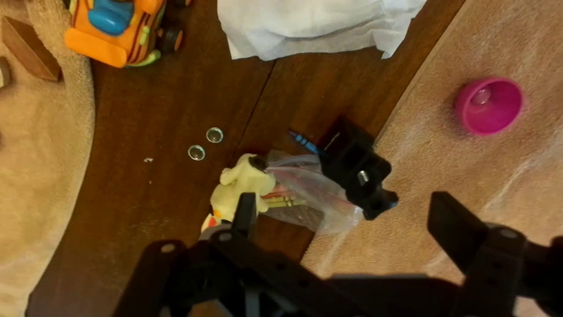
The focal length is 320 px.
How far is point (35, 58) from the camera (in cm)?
30.0
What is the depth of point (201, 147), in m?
0.379
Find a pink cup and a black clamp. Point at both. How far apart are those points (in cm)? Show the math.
Pink cup: at (488, 110), depth ~ 34.1 cm
Black clamp: at (352, 171), depth ~ 31.4 cm
Offset in the image plane ~ 16.3 cm
Depth offset = 34.1 - 31.4 = 2.7 cm
Distance = sqrt(offset in the image plane**2 + depth offset**2) = sqrt(16.3**2 + 2.7**2) = 16.5 cm
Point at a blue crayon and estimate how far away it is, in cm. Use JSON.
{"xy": [303, 141], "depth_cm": 37.0}
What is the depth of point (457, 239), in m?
0.134
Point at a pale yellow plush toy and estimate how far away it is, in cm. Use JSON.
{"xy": [239, 185], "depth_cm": 35.6}
